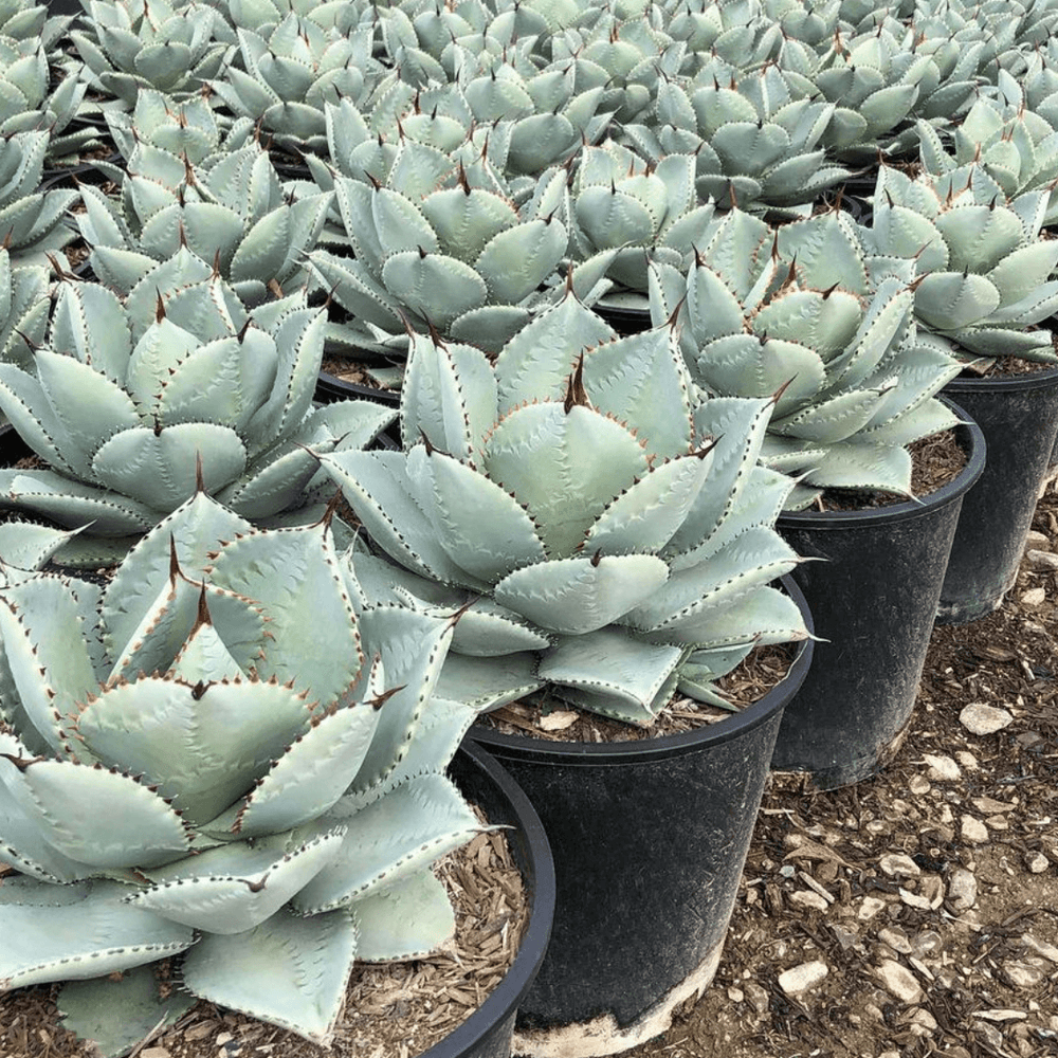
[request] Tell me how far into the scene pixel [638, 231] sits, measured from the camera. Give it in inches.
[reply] It's about 72.0 in away.
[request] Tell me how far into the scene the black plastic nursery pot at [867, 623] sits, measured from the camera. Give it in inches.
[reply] It's about 70.1 in away.
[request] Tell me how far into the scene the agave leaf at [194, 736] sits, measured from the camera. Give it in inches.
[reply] It's about 41.6 in away.
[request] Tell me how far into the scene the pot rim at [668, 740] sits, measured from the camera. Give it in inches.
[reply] It's about 53.8 in away.
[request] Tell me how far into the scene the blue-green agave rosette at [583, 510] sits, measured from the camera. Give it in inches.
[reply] It's about 51.4 in away.
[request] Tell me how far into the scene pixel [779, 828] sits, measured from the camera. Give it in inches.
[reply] It's about 71.8 in away.
